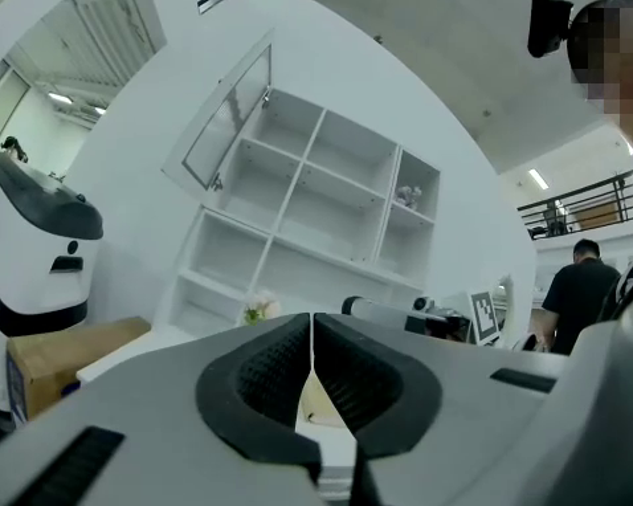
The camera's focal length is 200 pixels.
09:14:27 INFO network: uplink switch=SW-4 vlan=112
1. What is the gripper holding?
The gripper doesn't appear to be holding anything.
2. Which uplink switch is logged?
The logged uplink switch is SW-4.
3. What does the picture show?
A gripper's black fingers point toward a mostly empty white shelving unit with an open glass door, in a bright room with people, a cardboard box and a white machine nearby.
4. From where this photo was taken, how far away is the spot at pixel (x=392, y=251)? Answer in a sentence.
I'd estimate 1.129 meters.
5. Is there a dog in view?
No, there is no dog in view.
6. Give me the range from the camera to the cabinet door located at (x=228, y=121). Tell me briefly.
0.548 meters or so.
